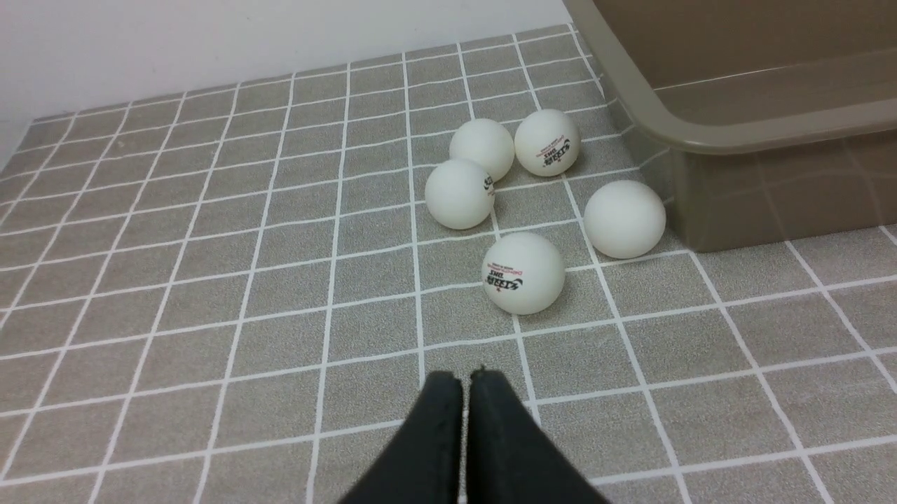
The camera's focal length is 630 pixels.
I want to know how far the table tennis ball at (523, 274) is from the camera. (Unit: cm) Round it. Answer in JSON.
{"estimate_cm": 30}
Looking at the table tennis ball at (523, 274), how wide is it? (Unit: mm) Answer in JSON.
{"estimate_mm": 41}
